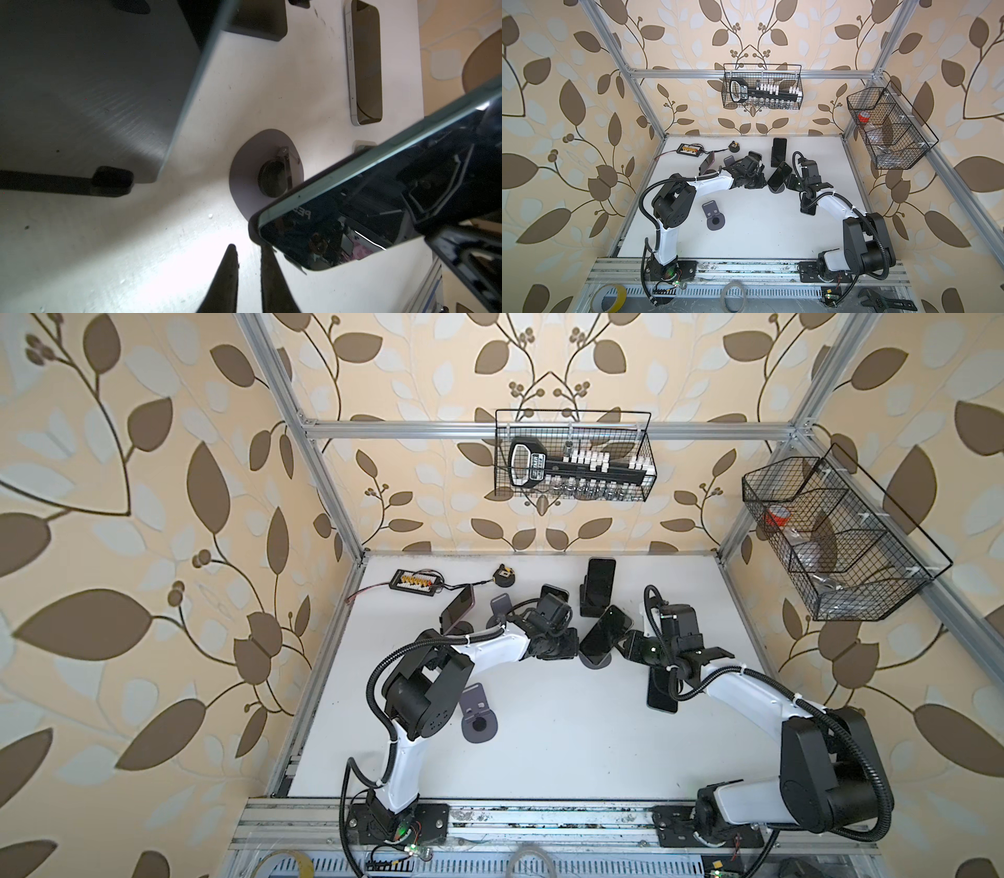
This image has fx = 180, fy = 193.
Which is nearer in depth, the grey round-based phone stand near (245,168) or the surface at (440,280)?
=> The grey round-based phone stand near (245,168)
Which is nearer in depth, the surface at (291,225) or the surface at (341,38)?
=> The surface at (291,225)
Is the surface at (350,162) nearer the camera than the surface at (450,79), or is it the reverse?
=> The surface at (350,162)
